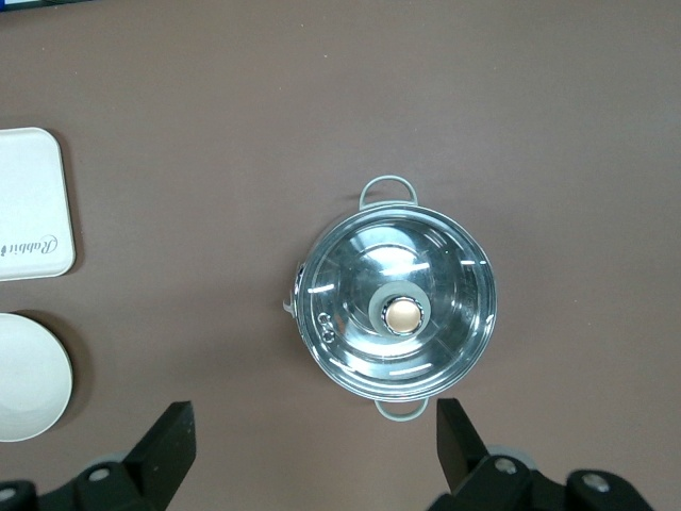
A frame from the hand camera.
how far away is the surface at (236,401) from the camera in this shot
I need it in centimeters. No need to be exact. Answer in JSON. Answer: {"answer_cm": 64}
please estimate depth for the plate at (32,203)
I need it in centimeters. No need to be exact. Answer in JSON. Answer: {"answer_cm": 61}
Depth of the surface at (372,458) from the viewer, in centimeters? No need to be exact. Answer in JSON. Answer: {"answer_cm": 65}
